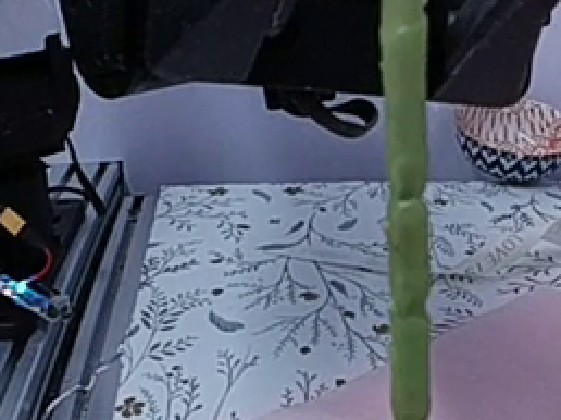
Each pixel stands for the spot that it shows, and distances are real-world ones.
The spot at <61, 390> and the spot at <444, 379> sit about 194 mm from each other.
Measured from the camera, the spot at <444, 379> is 362 mm away.
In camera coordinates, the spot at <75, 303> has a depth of 440 mm.
